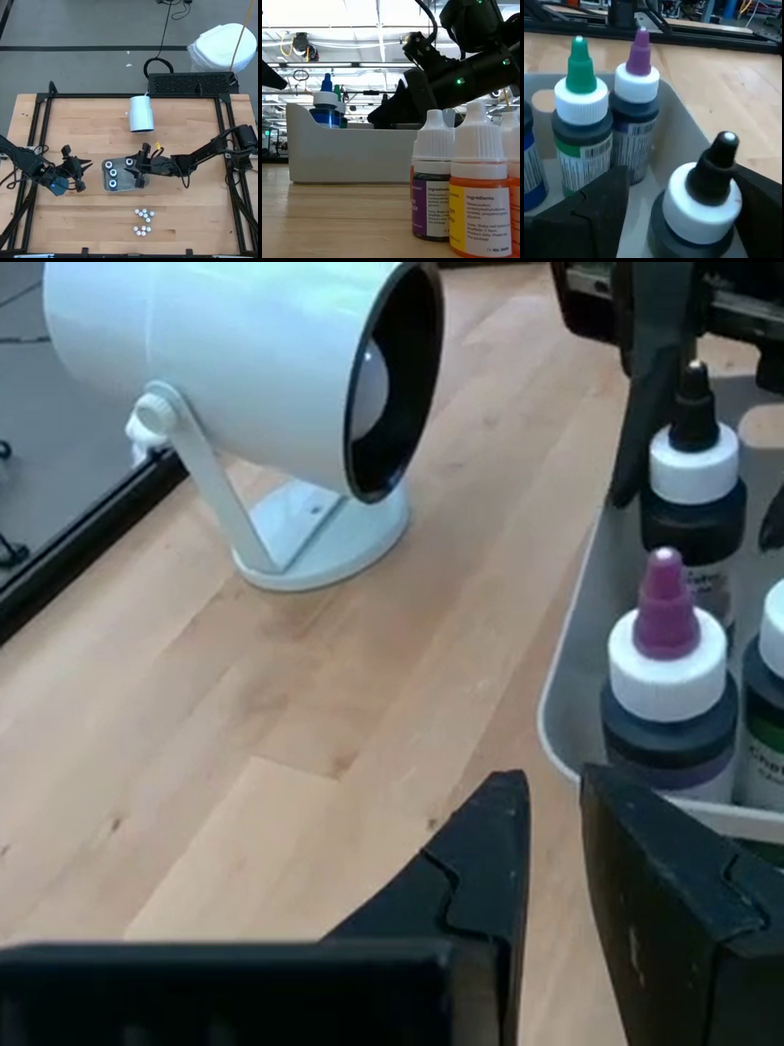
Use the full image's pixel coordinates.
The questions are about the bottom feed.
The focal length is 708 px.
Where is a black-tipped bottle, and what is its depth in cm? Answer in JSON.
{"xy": [696, 470], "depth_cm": 21.3}
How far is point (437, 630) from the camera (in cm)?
33.3
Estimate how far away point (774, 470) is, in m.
0.28
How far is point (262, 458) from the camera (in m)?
0.32
